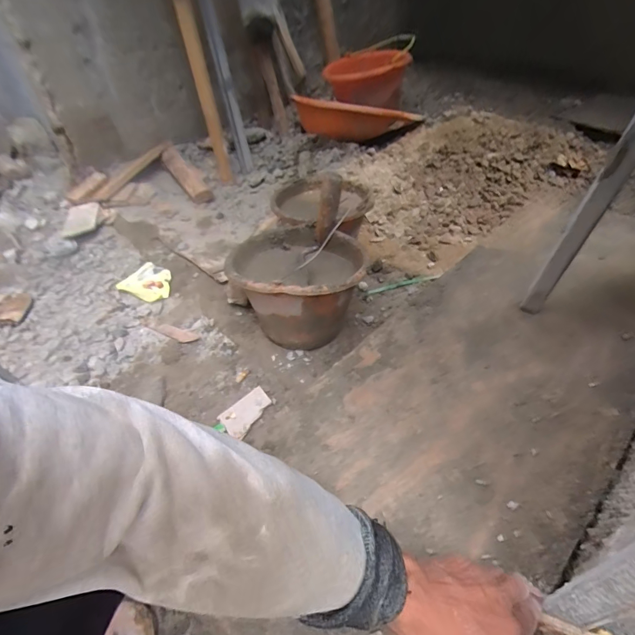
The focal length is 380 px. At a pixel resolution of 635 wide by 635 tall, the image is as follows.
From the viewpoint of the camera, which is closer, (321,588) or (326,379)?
(321,588)

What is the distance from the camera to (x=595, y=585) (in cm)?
27.8

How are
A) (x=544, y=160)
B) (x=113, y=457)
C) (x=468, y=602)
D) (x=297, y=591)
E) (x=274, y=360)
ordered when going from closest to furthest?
(x=113, y=457)
(x=297, y=591)
(x=468, y=602)
(x=274, y=360)
(x=544, y=160)

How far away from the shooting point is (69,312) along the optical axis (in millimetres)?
916

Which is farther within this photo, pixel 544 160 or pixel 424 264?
pixel 544 160

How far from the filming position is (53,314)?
0.916 meters

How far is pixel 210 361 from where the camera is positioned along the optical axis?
77.9cm

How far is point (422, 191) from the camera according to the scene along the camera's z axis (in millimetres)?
1078

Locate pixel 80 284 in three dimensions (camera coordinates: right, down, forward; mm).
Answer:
(-621, -86, 984)

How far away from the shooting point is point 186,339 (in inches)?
31.81

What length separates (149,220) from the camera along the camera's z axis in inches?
44.63

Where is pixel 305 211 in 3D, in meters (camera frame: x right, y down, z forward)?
(-0.029, -0.261, 0.929)

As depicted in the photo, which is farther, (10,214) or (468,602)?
(10,214)

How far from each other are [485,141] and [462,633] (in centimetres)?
126.1

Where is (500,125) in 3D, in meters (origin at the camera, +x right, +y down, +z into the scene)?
(0.591, -0.620, 1.212)

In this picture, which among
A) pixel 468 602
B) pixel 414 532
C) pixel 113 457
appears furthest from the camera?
pixel 414 532

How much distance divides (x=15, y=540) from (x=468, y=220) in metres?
1.093

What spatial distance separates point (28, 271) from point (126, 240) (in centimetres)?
28.1

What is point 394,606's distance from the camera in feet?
0.918

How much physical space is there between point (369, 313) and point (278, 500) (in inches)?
23.08

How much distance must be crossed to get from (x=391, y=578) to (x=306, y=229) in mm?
611

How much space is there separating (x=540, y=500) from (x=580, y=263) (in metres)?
0.490

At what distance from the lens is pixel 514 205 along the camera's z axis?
3.428 ft
